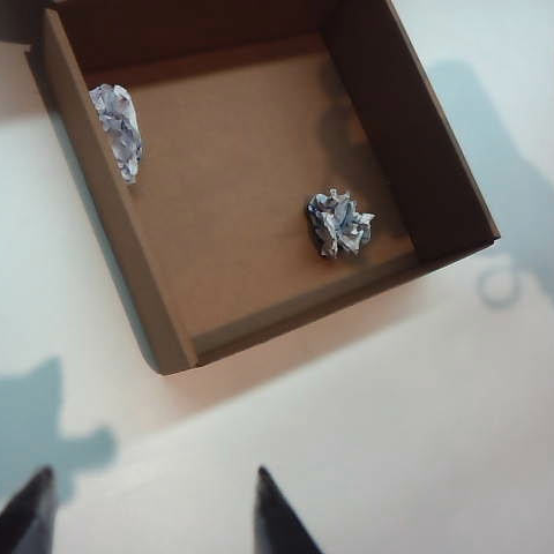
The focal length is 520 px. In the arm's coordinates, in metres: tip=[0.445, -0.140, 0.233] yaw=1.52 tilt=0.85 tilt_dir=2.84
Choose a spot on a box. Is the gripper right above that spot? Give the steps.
Box: at (271, 103)
Going straight down, the gripper lands at: (83, 456)
Error right in the picture ≈ 0.102 m
Error up in the picture ≈ 0.229 m
Picture right, in the arm's axes = (cos(yaw), sin(yaw)) = (cos(1.52), sin(1.52)) = (0.051, 0.999)
Picture up, in the arm's axes = (-sin(yaw), cos(yaw)) = (-0.999, 0.051)
Move = error right × picture right + error up × picture up = 0.102 × (0.051, 0.999) + 0.229 × (-0.999, 0.051) = (-0.224, 0.114) m
New position = tip + move = (0.445, -0.140) + (-0.224, 0.114) = (0.221, -0.026) m
Length of the move = √((-0.224)² + 0.114²) = 0.251 m
Lined up (within 0.02 m)? 0.251 ≥ 0.02, so no
